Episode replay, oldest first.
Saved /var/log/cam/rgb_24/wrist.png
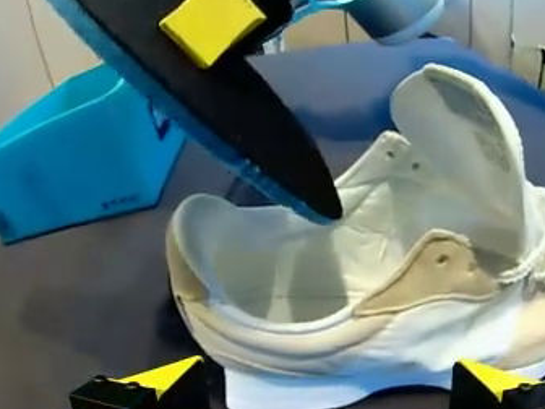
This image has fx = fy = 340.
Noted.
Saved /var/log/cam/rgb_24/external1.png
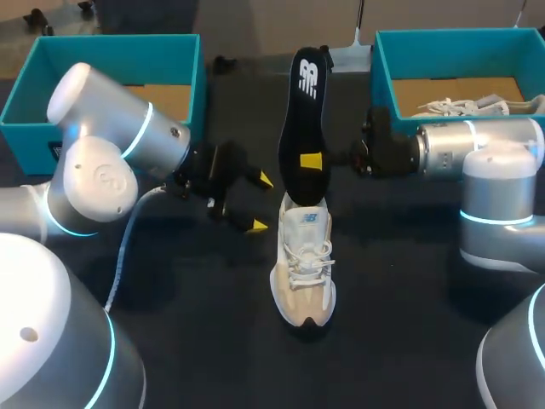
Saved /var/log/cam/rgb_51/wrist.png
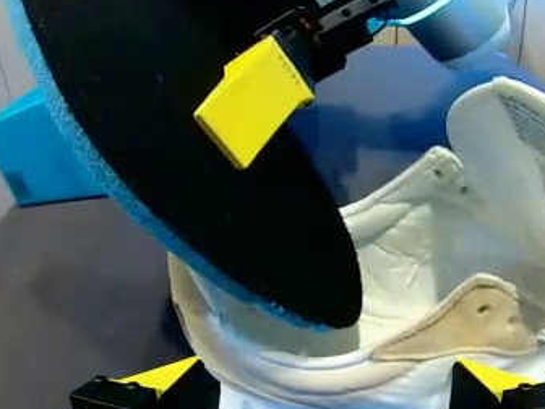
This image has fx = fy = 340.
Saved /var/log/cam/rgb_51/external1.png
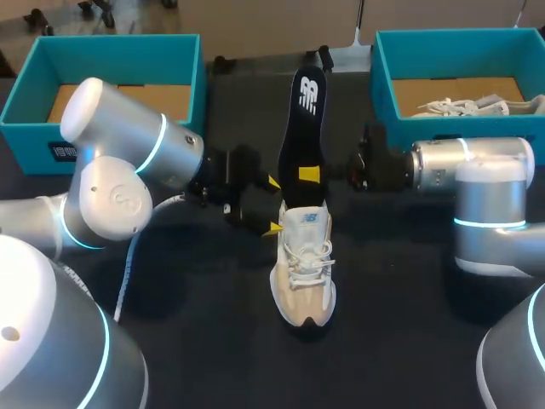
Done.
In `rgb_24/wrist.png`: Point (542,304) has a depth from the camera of 13.4 cm.
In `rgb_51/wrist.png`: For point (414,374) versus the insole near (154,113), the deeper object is point (414,374).
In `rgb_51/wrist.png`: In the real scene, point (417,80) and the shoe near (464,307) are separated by 57.9 cm, point to point.
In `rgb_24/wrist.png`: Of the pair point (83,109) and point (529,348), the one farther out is point (83,109).
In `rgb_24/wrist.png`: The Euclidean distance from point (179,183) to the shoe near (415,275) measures 34.1 cm.
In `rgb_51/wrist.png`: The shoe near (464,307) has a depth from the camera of 8.9 cm.
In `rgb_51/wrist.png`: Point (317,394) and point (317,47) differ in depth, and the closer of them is point (317,394).
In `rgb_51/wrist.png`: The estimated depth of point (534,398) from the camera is 5.8 cm.
